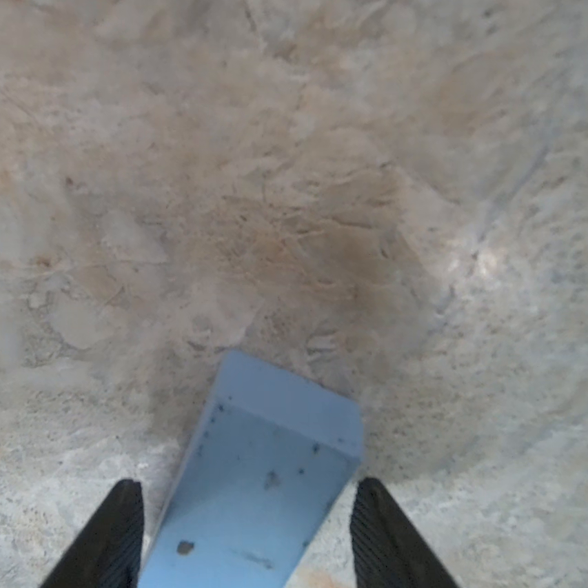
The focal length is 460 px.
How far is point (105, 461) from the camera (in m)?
0.11
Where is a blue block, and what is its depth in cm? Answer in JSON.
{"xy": [275, 451], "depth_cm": 8.4}
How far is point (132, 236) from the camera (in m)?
0.09
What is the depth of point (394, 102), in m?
0.07
